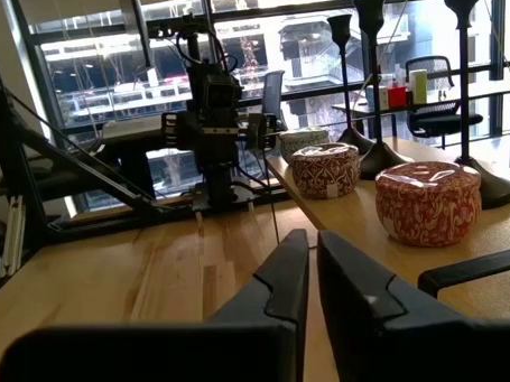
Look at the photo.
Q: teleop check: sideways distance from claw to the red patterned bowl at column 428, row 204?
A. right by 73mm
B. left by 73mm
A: A. right by 73mm
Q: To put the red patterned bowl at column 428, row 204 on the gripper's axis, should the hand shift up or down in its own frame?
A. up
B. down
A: B. down
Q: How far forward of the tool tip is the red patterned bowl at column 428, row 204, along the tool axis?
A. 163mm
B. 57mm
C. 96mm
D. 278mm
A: C. 96mm
